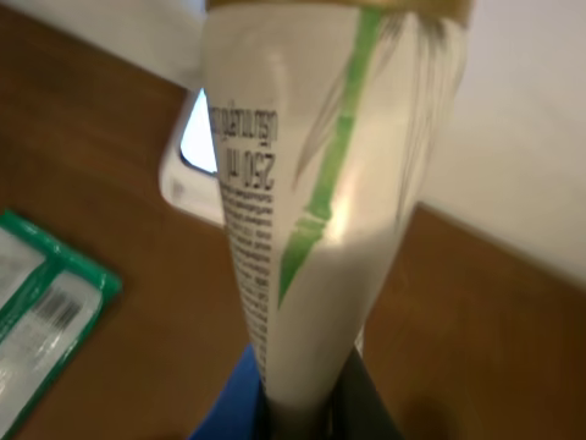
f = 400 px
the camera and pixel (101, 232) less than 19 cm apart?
no
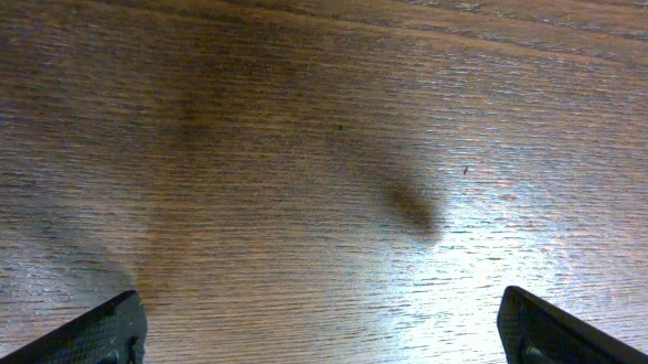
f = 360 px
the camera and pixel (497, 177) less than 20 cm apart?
yes
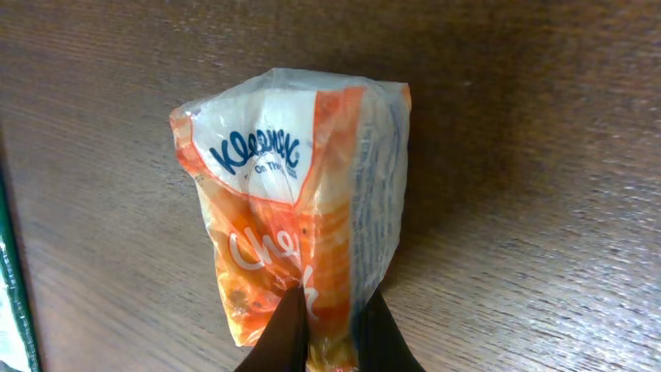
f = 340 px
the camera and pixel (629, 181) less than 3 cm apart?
no
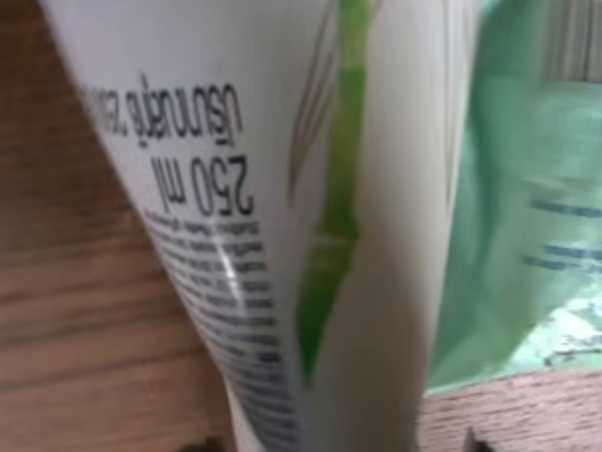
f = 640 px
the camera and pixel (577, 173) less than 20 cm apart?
yes
